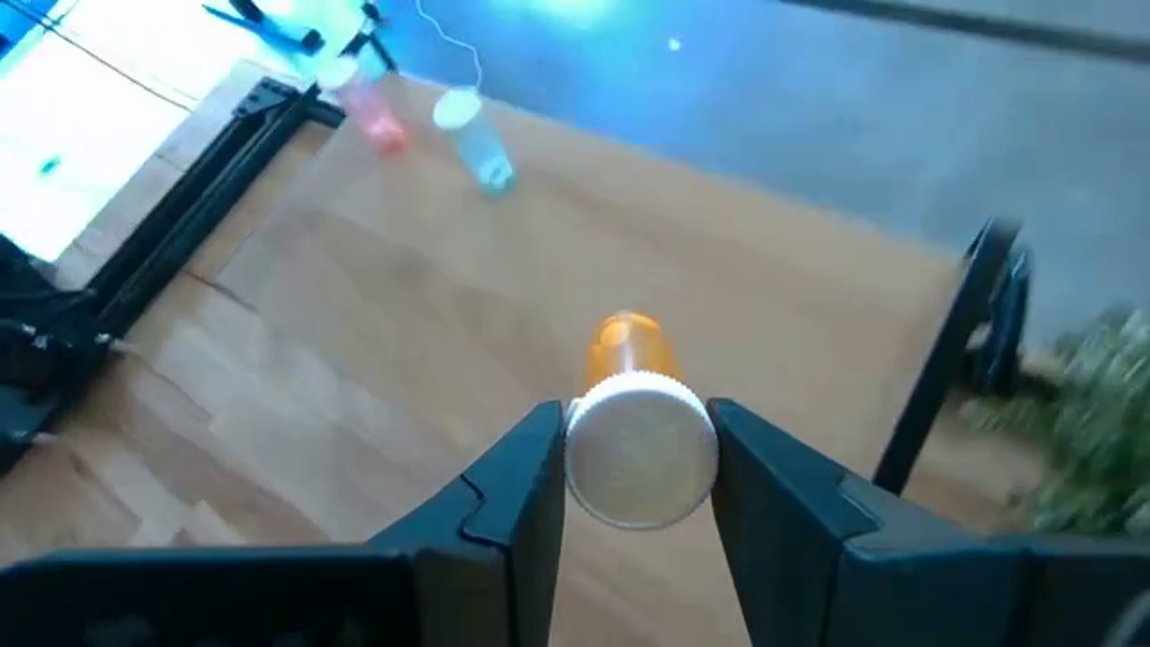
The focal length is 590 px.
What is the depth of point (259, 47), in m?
2.26
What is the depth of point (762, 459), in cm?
8.0
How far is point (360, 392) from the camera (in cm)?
49.9
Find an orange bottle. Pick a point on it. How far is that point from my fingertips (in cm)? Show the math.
Where the fingertips would meet: pixel (643, 425), depth ~ 10.9 cm
Orange bottle: pixel (633, 423), depth ~ 9.6 cm
Ahead = object depth - fingertip depth = 9.6 - 10.9 = -1.3 cm
Right of the fingertips ~ -0.3 cm
Down from the fingertips ~ -0.3 cm
Straight-line distance = sqrt(ahead**2 + right**2 + down**2) = sqrt((-1.3)**2 + (-0.3)**2 + (-0.3)**2) = 1.4 cm
